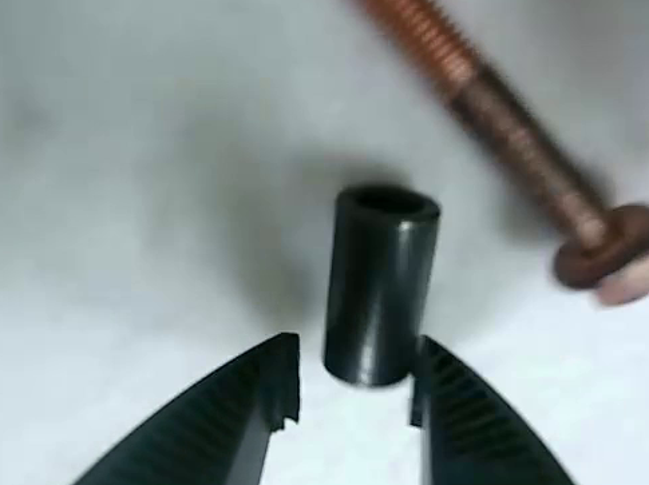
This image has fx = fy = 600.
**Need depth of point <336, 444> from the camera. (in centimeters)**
Estimated at 14 cm.

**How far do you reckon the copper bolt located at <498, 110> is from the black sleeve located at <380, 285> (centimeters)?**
It comes to 3 cm.

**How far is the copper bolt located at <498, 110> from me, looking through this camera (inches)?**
It's 4 in away.

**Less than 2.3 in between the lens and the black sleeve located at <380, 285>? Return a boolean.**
false

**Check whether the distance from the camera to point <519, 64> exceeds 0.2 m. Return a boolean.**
false

